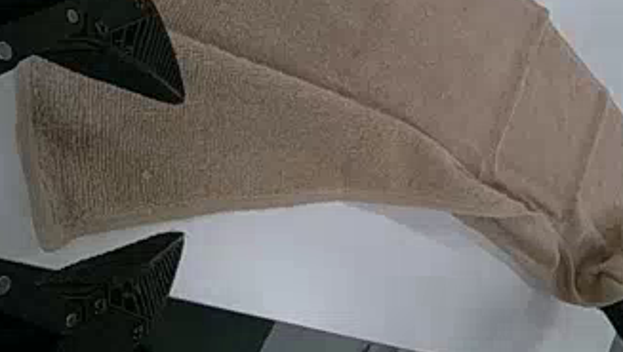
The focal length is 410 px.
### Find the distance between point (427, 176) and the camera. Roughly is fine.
Somewhere near 13 in.

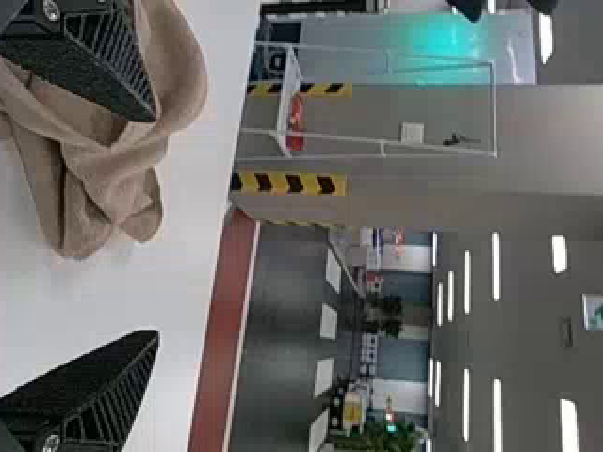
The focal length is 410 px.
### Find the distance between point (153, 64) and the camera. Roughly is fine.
Somewhere near 15 in.

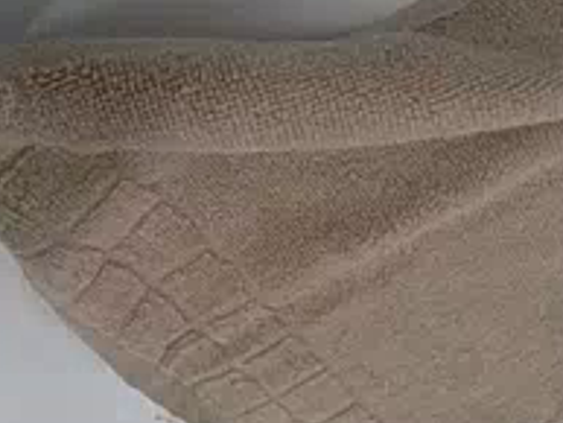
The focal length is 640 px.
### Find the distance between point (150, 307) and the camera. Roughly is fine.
Somewhere near 10 in.

